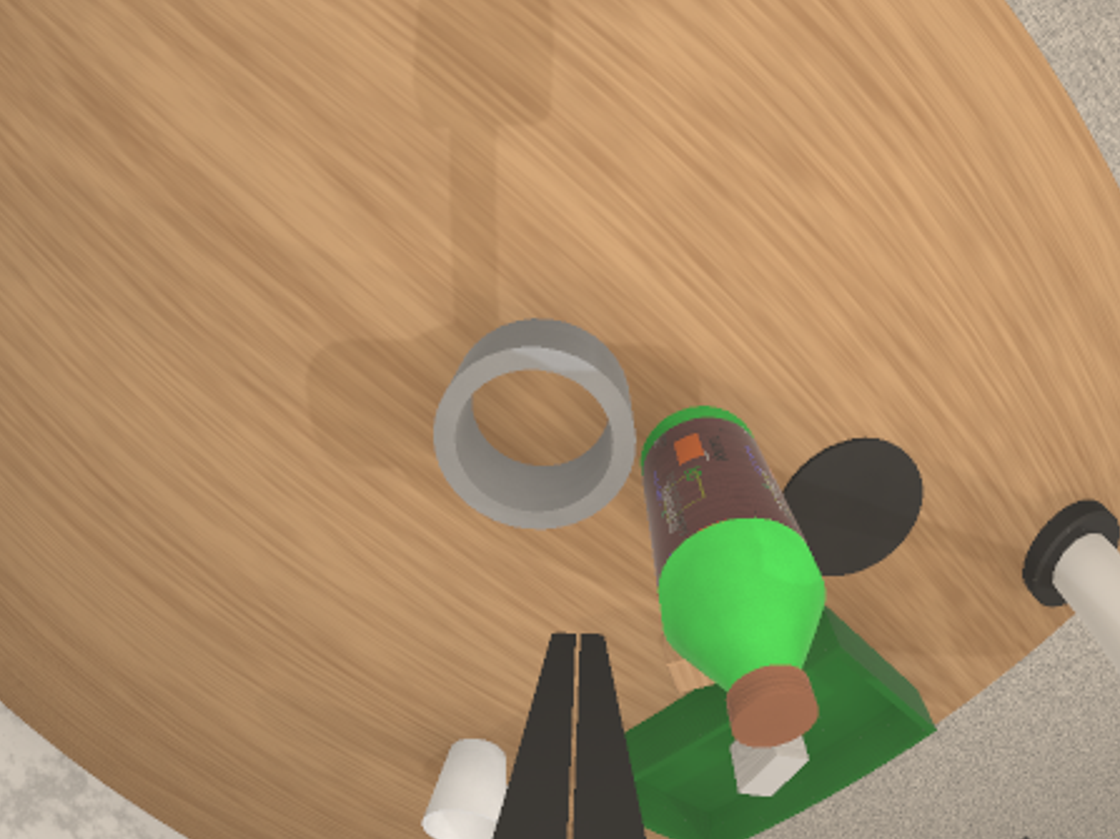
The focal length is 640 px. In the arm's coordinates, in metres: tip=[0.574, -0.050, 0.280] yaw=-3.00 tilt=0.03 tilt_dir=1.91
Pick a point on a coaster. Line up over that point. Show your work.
Coaster: at (855, 504)
Spot straight below the gripper: (584, 371)
Error right in the image ≈ 0.169 m
Error up in the image ≈ -0.080 m
Image right, in the arm's axes = (cos(yaw), sin(yaw)) = (cos(-3.00), sin(-3.00)) = (-0.990, -0.141)
Image up, in the arm's axes = (-sin(yaw), cos(yaw)) = (0.141, -0.990)
Move = error right × image right + error up × image up = 0.169 × (-0.990, -0.141) + (-0.080) × (0.141, -0.990) = (-0.179, 0.055) m
Goal = tip + move = (0.574, -0.050) + (-0.179, 0.055) = (0.395, 0.005) m
Distance to move = √((-0.179)² + 0.055²) = 0.187 m
Already lined up (within 0.02 m)? 0.187 ≥ 0.02, so no
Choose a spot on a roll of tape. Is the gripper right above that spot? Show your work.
Roll of tape: at (524, 482)
Spot straight below the gripper: (584, 371)
Error right in the image ≈ -0.031 m
Error up in the image ≈ -0.058 m
Image right, in the arm's axes = (cos(yaw), sin(yaw)) = (cos(-3.00), sin(-3.00)) = (-0.990, -0.141)
Image up, in the arm's axes = (-sin(yaw), cos(yaw)) = (0.141, -0.990)
Move = error right × image right + error up × image up = -0.031 × (-0.990, -0.141) + (-0.058) × (0.141, -0.990) = (0.023, 0.062) m
Goal = tip + move = (0.574, -0.050) + (0.023, 0.062) = (0.597, 0.012) m
Distance to move = √(0.023² + 0.062²) = 0.066 m
Lined up (within 0.02 m)? 0.066 ≥ 0.02, so no
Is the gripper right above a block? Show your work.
Block: at (767, 765)
Spot straight below the gripper: (584, 371)
Error right in the image ≈ 0.144 m
Error up in the image ≈ -0.280 m
Image right, in the arm's axes = (cos(yaw), sin(yaw)) = (cos(-3.00), sin(-3.00)) = (-0.990, -0.141)
Image up, in the arm's axes = (-sin(yaw), cos(yaw)) = (0.141, -0.990)
Move = error right × image right + error up × image up = 0.144 × (-0.990, -0.141) + (-0.280) × (0.141, -0.990) = (-0.182, 0.257) m
Goal = tip + move = (0.574, -0.050) + (-0.182, 0.257) = (0.392, 0.207) m
Distance to move = √((-0.182)² + 0.257²) = 0.315 m
Lined up (within 0.02 m)? 0.315 ≥ 0.02, so no
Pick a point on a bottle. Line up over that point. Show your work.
Bottle: at (732, 572)
Spot straight below the gripper: (584, 371)
Error right in the image ≈ 0.056 m
Error up in the image ≈ -0.025 m
Image right, in the arm's axes = (cos(yaw), sin(yaw)) = (cos(-3.00), sin(-3.00)) = (-0.990, -0.141)
Image up, in the arm's axes = (-sin(yaw), cos(yaw)) = (0.141, -0.990)
Move = error right × image right + error up × image up = 0.056 × (-0.990, -0.141) + (-0.025) × (0.141, -0.990) = (-0.059, 0.017) m
Goal = tip + move = (0.574, -0.050) + (-0.059, 0.017) = (0.515, -0.033) m
Distance to move = √((-0.059)² + 0.017²) = 0.061 m
Already lined up (within 0.02 m)? 0.061 ≥ 0.02, so no
